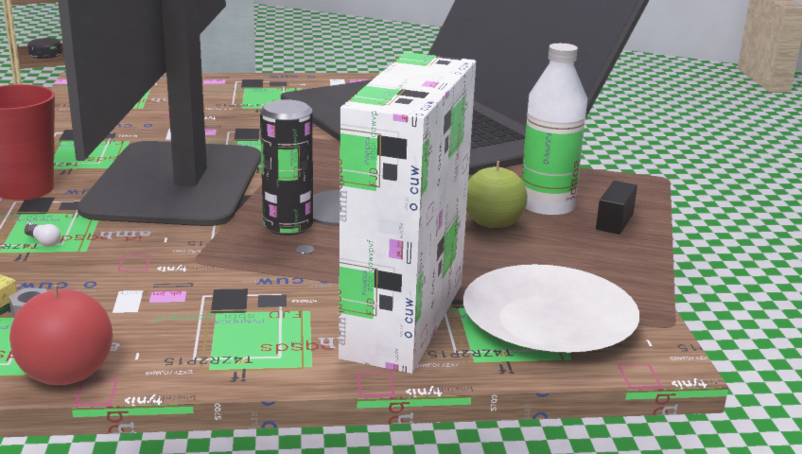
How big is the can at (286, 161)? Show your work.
Physical size: about 14.0 cm
Opposite edges: (286, 99), (286, 235)
Apparent size = 235 - 99 = 136 px
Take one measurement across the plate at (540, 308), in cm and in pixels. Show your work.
Physical size: about 15.5 cm
Opposite edges: (465, 308), (637, 308)
Apparent size = 637 - 465 = 172 px
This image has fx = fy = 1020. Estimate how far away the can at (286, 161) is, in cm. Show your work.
Depth = focal length * physical size / apparent size = 1020 * 14.0 / 136 = 105.0 cm
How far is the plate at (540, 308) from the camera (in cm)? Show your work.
Depth = focal length * physical size / apparent size = 1020 * 15.5 / 172 = 91.9 cm
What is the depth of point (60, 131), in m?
1.326
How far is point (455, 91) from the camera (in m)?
0.830
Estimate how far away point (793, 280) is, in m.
2.426
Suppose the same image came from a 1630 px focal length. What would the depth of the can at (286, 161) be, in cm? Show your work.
Depth = focal length * physical size / apparent size = 1630 * 14.0 / 136 = 167.8 cm
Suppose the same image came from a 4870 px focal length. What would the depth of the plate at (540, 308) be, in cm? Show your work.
Depth = focal length * physical size / apparent size = 4870 * 15.5 / 172 = 438.9 cm
